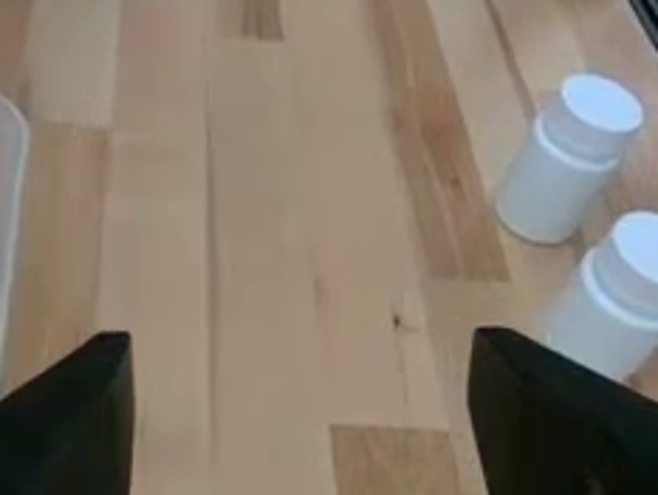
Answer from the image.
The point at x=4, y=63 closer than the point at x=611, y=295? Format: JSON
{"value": false}

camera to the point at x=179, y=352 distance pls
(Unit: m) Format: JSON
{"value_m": 0.341}

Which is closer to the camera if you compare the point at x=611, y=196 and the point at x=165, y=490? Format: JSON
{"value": "point at x=165, y=490"}

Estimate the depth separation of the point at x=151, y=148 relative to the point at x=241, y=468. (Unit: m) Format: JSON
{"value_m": 0.090}

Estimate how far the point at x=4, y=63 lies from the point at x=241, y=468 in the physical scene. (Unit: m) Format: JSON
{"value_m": 0.230}

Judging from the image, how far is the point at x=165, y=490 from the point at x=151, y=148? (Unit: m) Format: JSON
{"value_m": 0.165}

